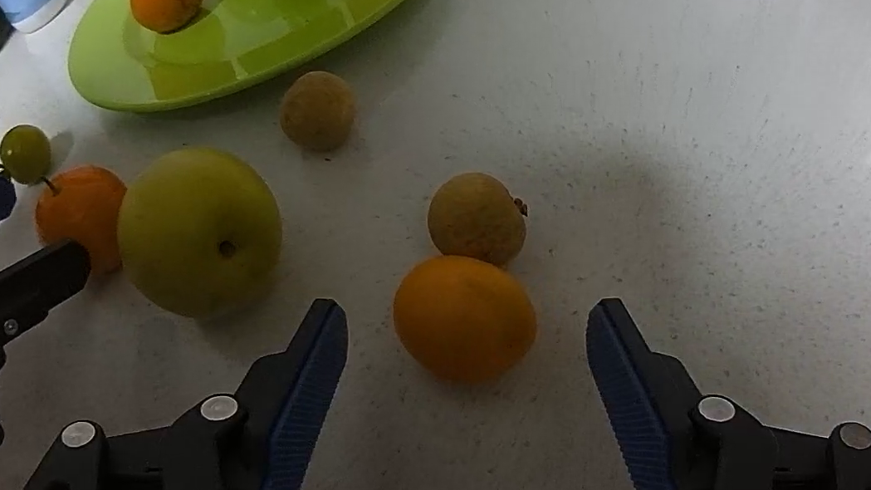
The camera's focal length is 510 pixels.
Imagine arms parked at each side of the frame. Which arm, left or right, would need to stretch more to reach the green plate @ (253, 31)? Right.
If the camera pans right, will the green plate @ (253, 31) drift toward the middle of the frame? No.
